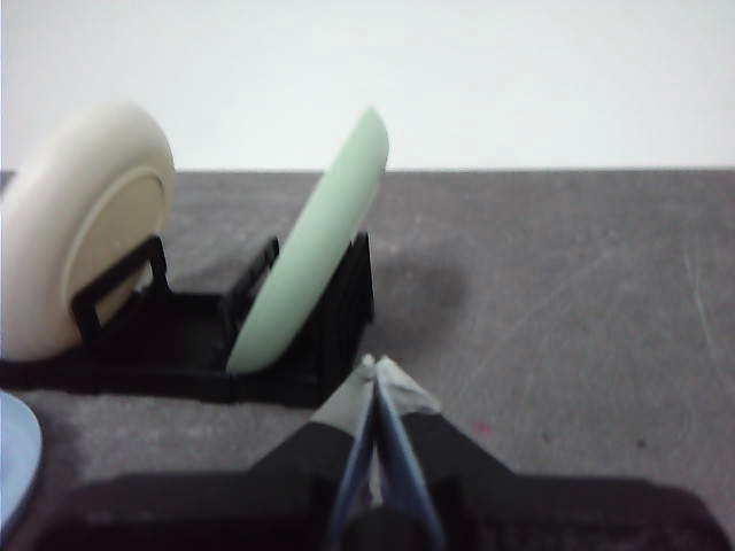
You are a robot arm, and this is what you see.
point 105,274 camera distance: 36.1 centimetres
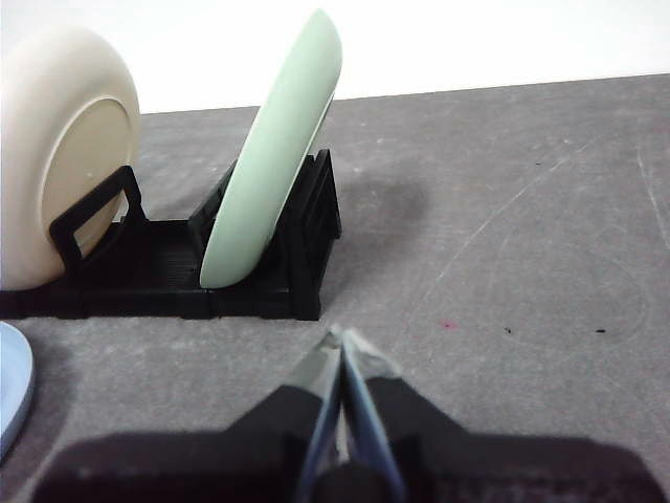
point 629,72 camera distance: 65.3 centimetres
